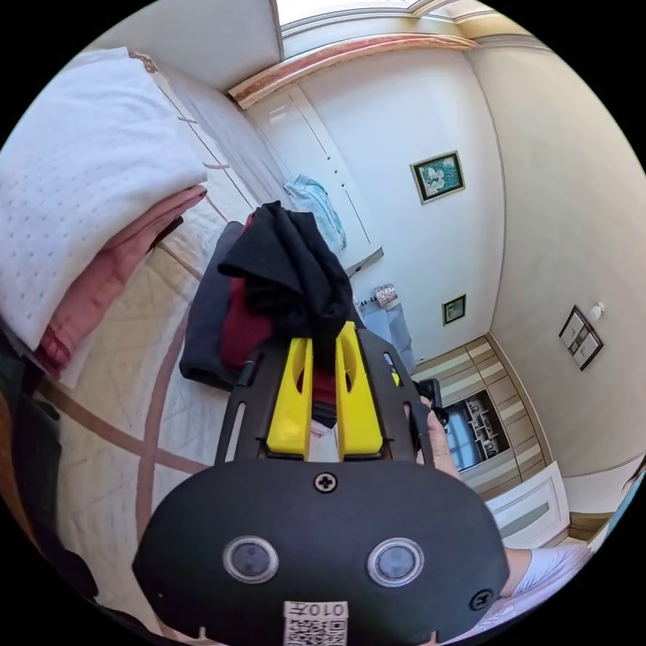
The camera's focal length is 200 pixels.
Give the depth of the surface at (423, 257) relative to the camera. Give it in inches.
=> 94.3 in
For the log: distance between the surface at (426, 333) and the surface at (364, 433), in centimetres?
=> 392.1 cm
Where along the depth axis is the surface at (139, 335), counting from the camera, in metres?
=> 0.151 m
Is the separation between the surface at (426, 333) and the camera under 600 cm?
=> yep
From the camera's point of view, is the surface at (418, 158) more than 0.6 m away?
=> yep
